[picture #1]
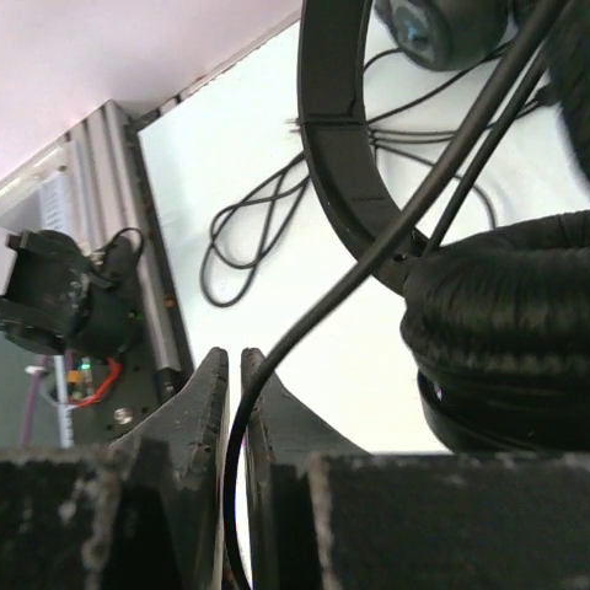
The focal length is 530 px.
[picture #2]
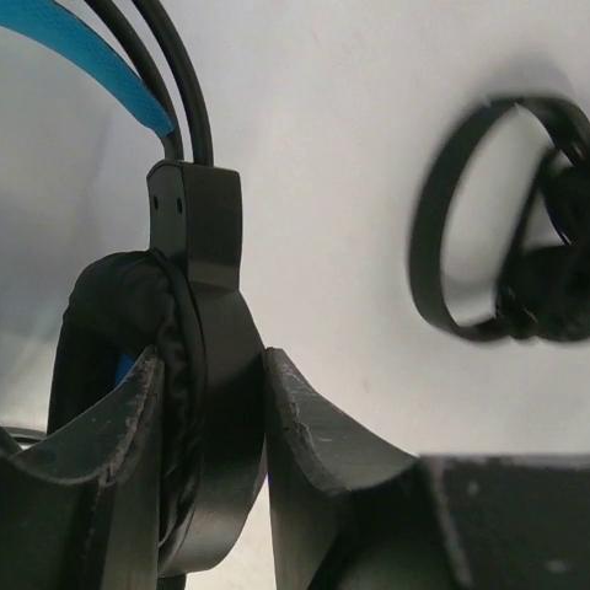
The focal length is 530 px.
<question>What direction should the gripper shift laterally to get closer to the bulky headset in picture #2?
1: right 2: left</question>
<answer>2</answer>
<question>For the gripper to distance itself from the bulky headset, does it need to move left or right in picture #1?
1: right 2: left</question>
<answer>2</answer>
